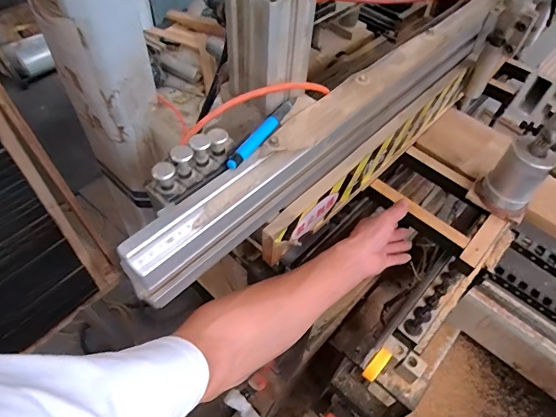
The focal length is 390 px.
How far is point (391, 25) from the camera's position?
3.131 feet

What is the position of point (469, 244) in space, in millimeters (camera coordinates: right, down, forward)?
(299, 56, 611)

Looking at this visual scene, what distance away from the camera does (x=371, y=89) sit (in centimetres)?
46.7

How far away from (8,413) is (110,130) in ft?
3.029

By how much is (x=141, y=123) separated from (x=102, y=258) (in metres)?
0.358

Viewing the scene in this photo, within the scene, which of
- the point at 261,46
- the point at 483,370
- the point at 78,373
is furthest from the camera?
the point at 483,370

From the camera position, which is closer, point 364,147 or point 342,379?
point 364,147

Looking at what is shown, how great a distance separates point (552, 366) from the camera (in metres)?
1.331

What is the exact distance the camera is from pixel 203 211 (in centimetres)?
35.2

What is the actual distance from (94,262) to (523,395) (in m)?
1.637

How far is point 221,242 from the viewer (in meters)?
0.395

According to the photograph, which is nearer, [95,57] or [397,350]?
[397,350]

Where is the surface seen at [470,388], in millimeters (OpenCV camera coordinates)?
(745, 700, 1511)

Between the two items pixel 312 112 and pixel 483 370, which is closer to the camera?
pixel 312 112

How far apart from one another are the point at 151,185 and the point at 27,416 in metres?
0.195

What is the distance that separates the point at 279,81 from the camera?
0.408 meters

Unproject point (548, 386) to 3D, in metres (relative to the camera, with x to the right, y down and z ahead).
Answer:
(0.975, 0.641, 1.400)

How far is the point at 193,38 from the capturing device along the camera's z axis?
119.5 centimetres

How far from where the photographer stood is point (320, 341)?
3.442 ft

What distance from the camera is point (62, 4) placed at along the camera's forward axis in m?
0.737

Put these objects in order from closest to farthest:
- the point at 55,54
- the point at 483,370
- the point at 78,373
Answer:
the point at 78,373 < the point at 55,54 < the point at 483,370

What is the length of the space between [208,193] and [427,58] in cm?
36.9

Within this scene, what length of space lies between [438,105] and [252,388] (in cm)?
81.1
